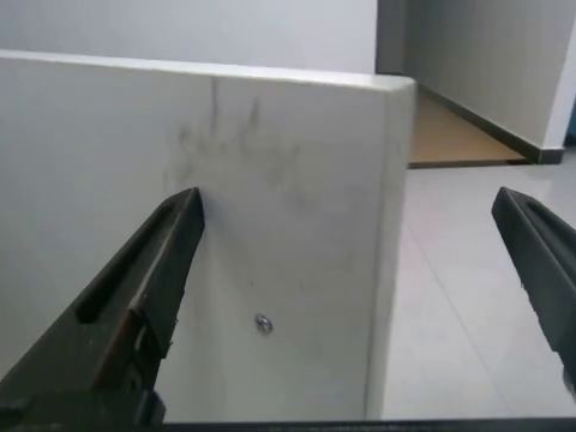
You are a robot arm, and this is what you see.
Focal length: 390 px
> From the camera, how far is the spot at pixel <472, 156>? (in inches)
Its depth is about 61.3 in.
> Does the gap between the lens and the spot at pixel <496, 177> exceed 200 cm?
no
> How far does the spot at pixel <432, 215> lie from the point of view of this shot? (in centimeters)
Looks like 117.7 cm.
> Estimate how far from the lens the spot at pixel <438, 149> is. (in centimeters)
Maybe 162.6 cm.
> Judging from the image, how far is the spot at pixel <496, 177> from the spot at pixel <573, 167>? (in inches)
Looks like 13.2 in.
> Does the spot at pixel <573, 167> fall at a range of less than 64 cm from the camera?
no
